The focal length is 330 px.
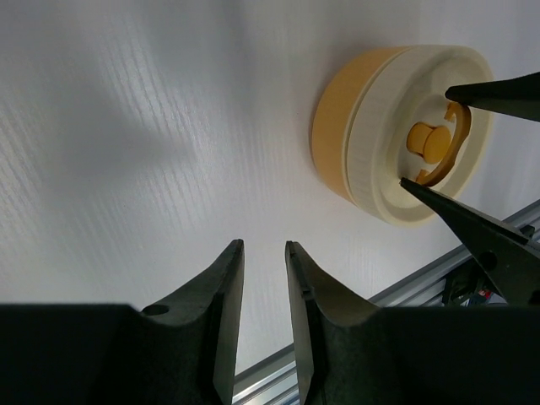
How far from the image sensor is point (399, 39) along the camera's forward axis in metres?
0.243

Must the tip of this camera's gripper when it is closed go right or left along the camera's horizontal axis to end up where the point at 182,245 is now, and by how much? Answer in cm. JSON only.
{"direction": "left", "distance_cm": 5.7}

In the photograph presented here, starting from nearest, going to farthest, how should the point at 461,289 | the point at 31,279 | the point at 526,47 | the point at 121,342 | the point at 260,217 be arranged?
1. the point at 121,342
2. the point at 31,279
3. the point at 260,217
4. the point at 526,47
5. the point at 461,289

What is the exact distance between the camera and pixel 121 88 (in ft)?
0.542

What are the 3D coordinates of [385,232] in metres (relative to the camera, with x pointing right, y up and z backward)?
(0.114, -0.027, -0.327)

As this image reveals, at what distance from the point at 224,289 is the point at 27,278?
0.493 feet

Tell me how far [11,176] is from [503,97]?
0.236 m

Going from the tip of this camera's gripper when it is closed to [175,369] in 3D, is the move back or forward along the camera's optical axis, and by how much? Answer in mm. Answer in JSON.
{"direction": "back", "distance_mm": 97}

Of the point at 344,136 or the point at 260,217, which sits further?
the point at 260,217

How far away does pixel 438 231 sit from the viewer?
0.380 m

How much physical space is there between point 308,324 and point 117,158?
147mm

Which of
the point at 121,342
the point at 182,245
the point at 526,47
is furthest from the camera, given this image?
the point at 526,47

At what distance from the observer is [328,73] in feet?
0.734

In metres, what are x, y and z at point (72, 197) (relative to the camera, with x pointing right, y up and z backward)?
(-0.106, 0.004, -0.173)

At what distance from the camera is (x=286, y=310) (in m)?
0.296

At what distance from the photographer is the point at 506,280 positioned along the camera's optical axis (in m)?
0.127

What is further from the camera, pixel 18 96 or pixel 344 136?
pixel 344 136

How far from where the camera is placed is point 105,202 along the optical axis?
182 millimetres

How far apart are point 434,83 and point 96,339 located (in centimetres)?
21.1

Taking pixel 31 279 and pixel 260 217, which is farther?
pixel 260 217

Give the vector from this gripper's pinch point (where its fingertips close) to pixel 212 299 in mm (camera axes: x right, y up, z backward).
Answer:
(-13, -4, 68)

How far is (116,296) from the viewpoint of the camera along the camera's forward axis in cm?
20.8

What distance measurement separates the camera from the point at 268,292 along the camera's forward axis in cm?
27.6

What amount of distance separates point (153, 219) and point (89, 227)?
0.035 meters

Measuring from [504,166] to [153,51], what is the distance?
0.423 meters

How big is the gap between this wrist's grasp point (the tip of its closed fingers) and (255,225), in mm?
93

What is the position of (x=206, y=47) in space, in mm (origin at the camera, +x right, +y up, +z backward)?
(-35, 86, -178)
